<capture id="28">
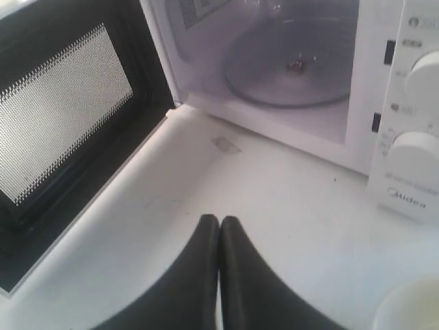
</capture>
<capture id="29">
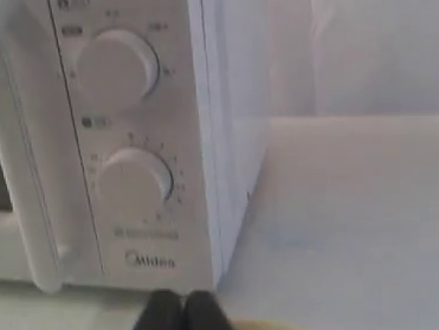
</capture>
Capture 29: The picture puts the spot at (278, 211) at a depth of 54.9 cm.
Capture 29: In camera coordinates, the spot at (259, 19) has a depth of 55.5 cm.
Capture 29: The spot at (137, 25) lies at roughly 32.2 cm from the camera.
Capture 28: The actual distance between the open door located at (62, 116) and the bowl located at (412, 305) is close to 42.7 cm.
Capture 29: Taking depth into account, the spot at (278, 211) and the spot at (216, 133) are 17.9 cm apart.
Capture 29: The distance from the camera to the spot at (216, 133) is 39.2 cm.
